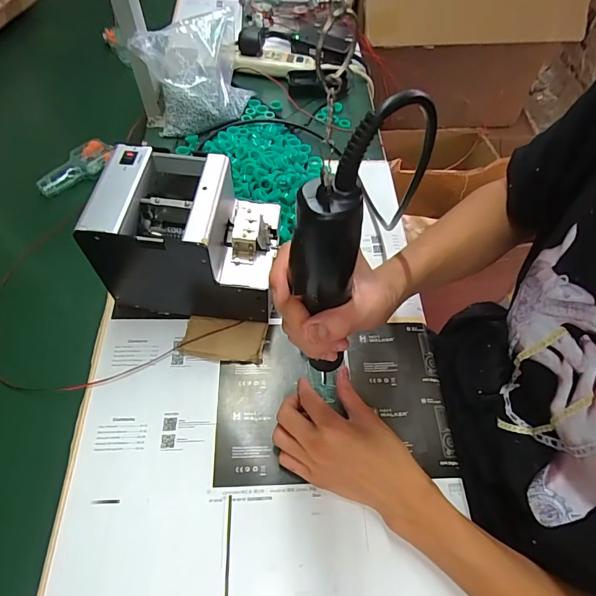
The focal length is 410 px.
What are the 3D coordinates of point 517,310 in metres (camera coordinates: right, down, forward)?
(0.222, 0.013, 0.413)

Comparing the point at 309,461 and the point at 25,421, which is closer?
the point at 309,461

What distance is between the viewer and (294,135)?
0.688 m

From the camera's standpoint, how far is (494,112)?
1.206 metres

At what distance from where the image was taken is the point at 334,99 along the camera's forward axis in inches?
29.77

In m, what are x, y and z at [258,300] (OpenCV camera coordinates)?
(-0.043, 0.002, 0.443)

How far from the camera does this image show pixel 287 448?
1.310 ft

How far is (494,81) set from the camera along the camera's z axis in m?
1.133

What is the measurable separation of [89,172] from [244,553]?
0.562 m

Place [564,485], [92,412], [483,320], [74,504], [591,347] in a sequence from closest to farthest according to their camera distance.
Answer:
1. [591,347]
2. [564,485]
3. [74,504]
4. [92,412]
5. [483,320]

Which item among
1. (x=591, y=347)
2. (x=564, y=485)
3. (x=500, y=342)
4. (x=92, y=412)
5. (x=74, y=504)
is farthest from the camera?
(x=500, y=342)

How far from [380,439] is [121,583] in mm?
262

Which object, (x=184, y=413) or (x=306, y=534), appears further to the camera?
(x=184, y=413)

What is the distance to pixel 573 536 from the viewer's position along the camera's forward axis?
318 millimetres

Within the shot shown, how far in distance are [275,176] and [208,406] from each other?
1.131 feet

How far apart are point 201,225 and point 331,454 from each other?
245 millimetres

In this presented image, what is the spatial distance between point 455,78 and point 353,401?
3.319 ft

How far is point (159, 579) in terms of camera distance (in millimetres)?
362

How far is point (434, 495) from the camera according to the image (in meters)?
0.354

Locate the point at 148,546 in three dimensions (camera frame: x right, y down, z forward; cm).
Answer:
(-13.7, 22.8, 37.4)

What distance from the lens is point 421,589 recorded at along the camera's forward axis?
1.212ft

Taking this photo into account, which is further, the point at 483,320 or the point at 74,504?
the point at 483,320

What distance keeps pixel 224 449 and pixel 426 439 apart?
21.6 cm
